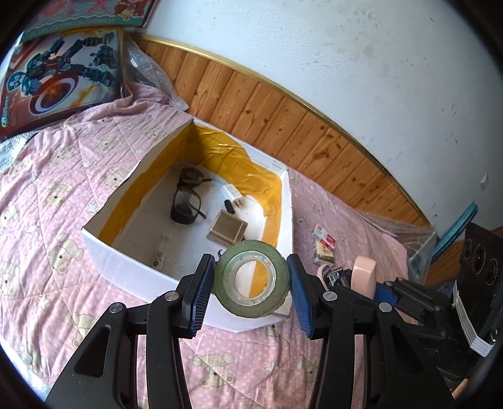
Set the gripper width for the gold cube seen at x=228, y=228: how wide is it, in millimetres?

52

Which is further into the scene, the white charger seen at x=231, y=193 or the green tape roll seen at x=251, y=278?

white charger

What's the range from the camera to the white cardboard box seen at x=126, y=264, in millimetres?

145

